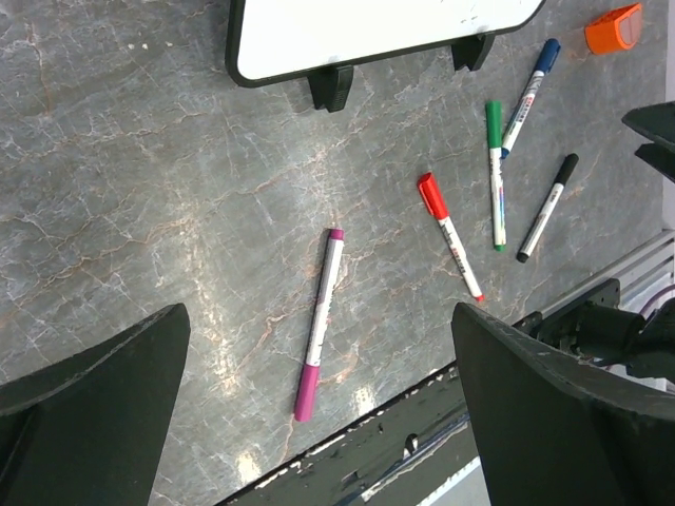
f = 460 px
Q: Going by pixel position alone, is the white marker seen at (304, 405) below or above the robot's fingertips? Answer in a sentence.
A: In the picture, the white marker seen at (304, 405) is below the robot's fingertips.
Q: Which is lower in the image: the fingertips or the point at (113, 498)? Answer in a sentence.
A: The point at (113, 498) is lower in the image.
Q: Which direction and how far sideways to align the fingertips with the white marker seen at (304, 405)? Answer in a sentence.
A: It comes to 0.5 inches left.
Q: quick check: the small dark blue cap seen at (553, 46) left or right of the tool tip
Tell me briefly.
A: Right, no doubt.
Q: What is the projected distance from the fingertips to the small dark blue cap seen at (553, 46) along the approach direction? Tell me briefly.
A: About 14.3 inches along the axis.
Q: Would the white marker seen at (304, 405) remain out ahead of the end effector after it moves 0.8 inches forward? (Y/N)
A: Y
